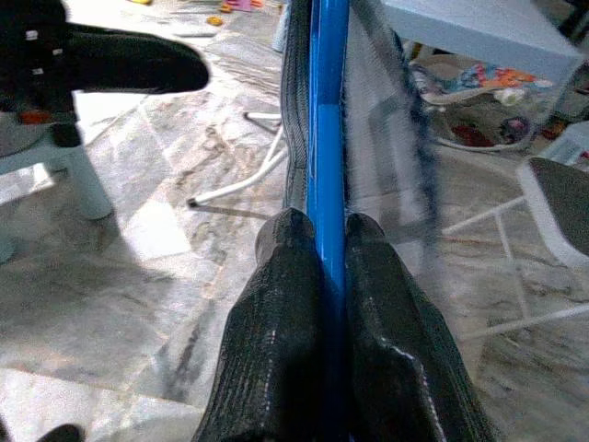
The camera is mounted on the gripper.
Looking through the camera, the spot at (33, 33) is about 16.2 centimeters away.
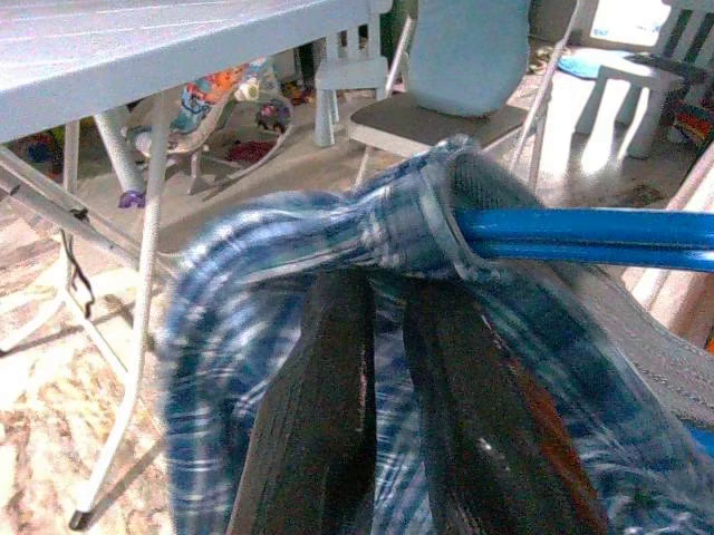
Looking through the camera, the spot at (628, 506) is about 10.3 centimeters away.
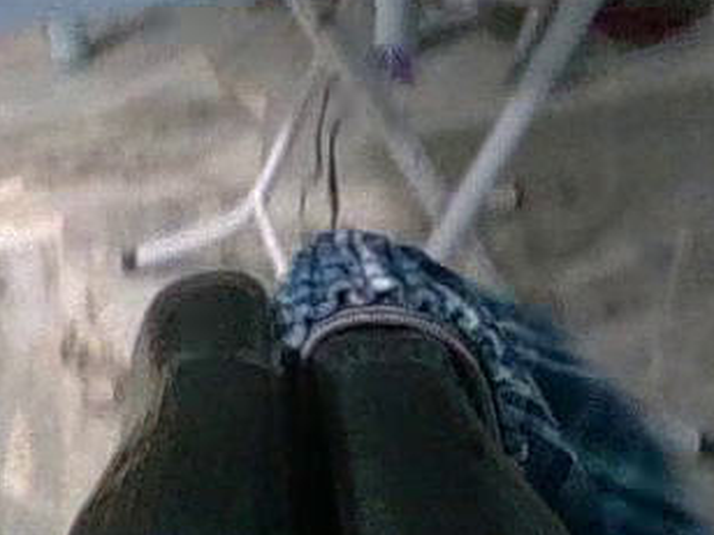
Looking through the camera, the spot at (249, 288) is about 9.2 centimeters away.
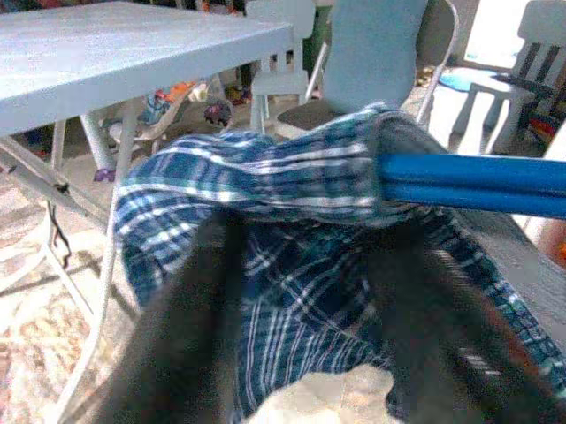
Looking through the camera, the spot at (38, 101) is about 40.8 centimeters away.
